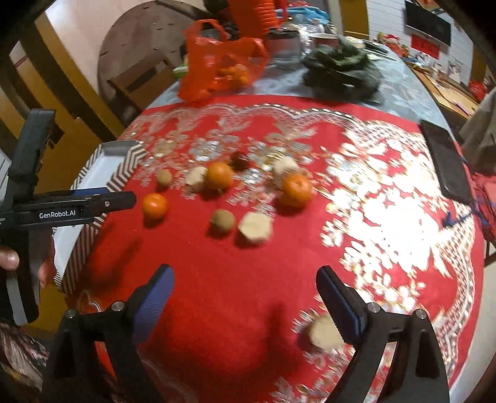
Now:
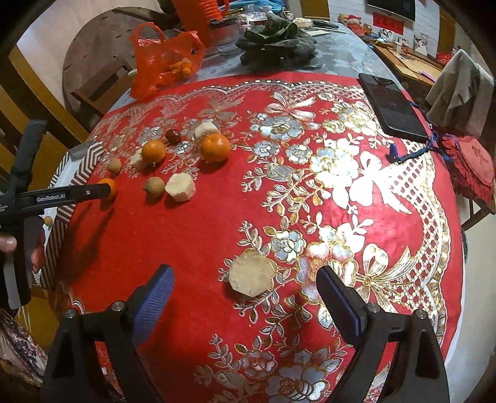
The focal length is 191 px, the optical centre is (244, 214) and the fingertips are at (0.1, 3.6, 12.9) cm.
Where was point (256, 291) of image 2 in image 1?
[331, 346]
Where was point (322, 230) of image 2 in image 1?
[387, 291]
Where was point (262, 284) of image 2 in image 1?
[338, 341]
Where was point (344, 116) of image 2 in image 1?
[411, 171]
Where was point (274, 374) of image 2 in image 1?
out of view
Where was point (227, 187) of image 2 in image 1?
[308, 237]
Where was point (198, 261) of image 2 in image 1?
[274, 311]
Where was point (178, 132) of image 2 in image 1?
[246, 156]
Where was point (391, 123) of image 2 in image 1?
[448, 184]
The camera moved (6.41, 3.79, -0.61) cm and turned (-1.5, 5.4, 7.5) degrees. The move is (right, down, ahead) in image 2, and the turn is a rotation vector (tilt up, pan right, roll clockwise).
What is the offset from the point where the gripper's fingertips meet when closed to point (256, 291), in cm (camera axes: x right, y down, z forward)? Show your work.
Same point in image 1: (331, 346)
Lens distortion: too large to triangulate
Estimated depth ≈ 12.7 cm
Right of the camera ≈ 0.8 cm
Down from the camera ≈ 5.5 cm
Offset = (right, down, depth) - fingertips = (0.8, 5.5, 12.7) - (0.1, 3.6, 12.9) = (0.7, 1.9, -0.2) cm
Would the fingertips close on that exact spot? maybe
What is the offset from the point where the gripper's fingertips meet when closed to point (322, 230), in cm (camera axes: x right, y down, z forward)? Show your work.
Same point in image 1: (387, 291)
Lens distortion: too large to triangulate
Estimated depth ≈ 15.0 cm
Right of the camera ≈ 6.5 cm
Down from the camera ≈ 1.4 cm
Offset = (right, down, depth) - fingertips = (6.5, 1.4, 15.0) - (0.1, 3.6, 12.9) = (6.4, -2.2, 2.1) cm
Would the fingertips close on that exact spot? no
